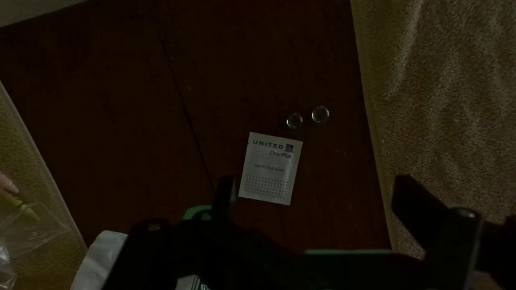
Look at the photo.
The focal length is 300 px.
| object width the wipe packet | 64 mm |
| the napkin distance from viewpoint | 344 mm |
